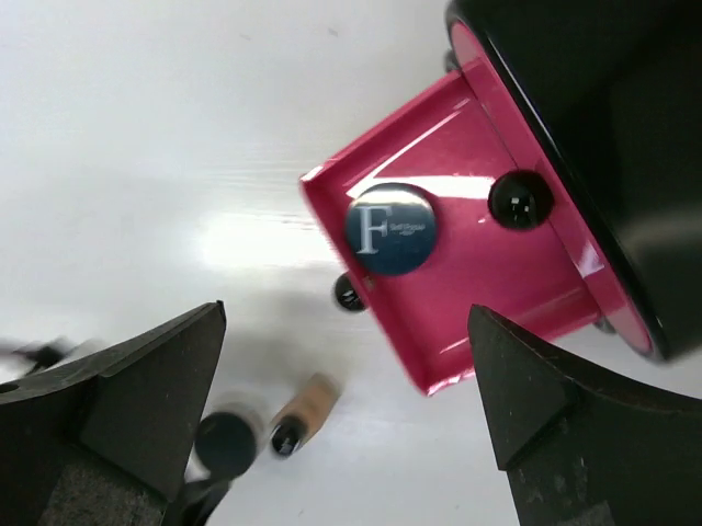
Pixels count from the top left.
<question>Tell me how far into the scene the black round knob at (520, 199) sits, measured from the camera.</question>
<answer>7.9 in</answer>
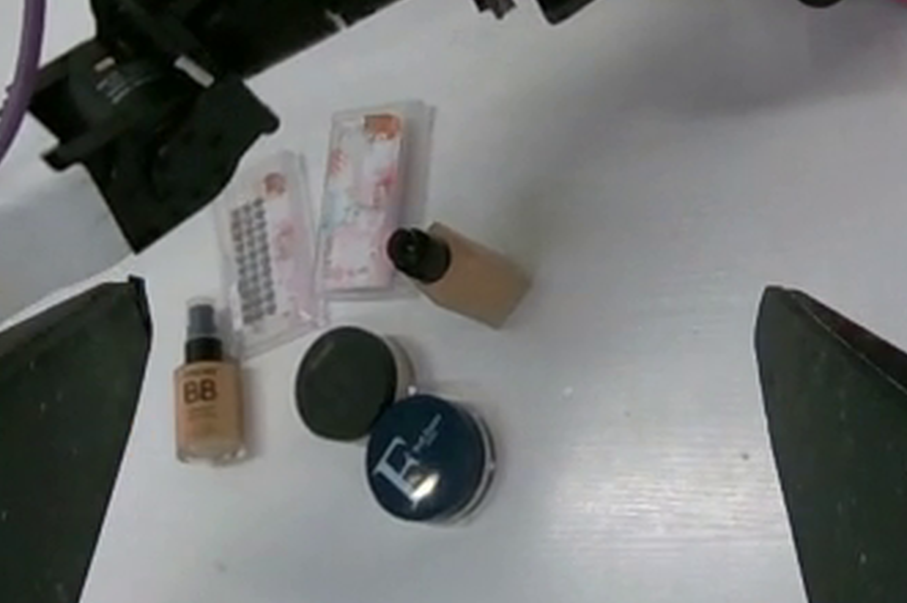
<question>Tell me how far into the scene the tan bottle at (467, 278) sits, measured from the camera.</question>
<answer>20.8 in</answer>
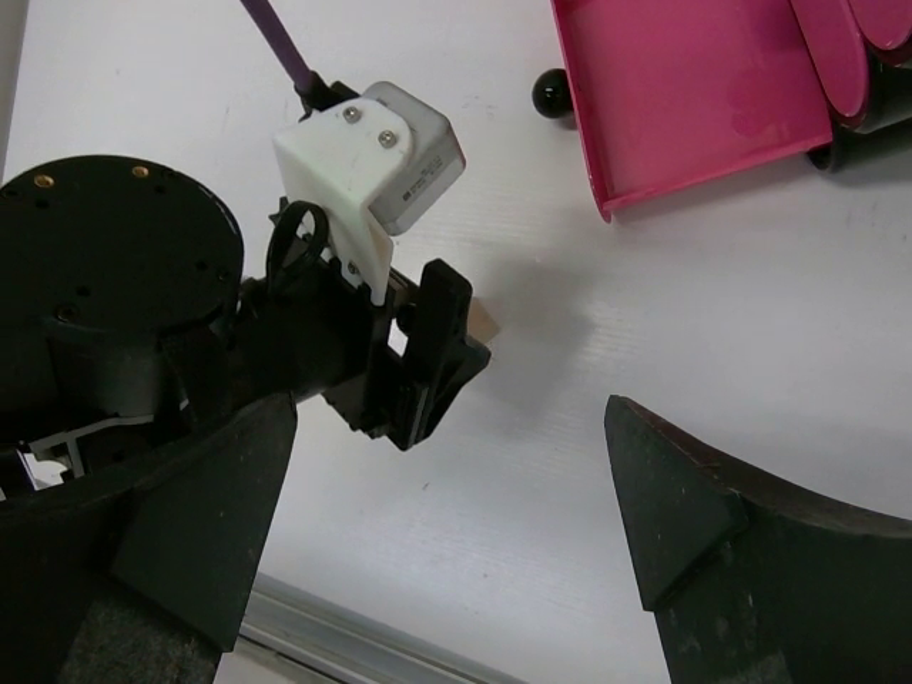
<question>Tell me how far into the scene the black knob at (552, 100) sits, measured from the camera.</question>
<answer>13.7 in</answer>
